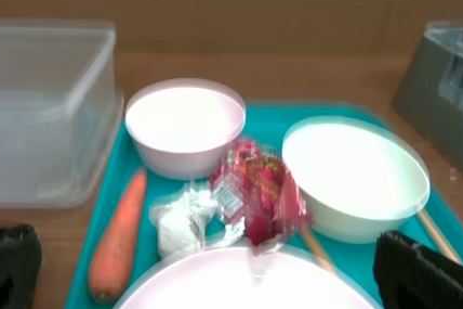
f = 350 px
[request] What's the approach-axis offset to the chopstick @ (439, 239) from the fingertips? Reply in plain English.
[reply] The approach depth from the fingertips to the chopstick @ (439, 239) is about 14.3 cm.
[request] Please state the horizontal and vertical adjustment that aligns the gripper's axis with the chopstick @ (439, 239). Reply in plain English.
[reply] The in-plane displacement from the gripper axis to the chopstick @ (439, 239) amounts to 19.0 cm right and 14.2 cm down.
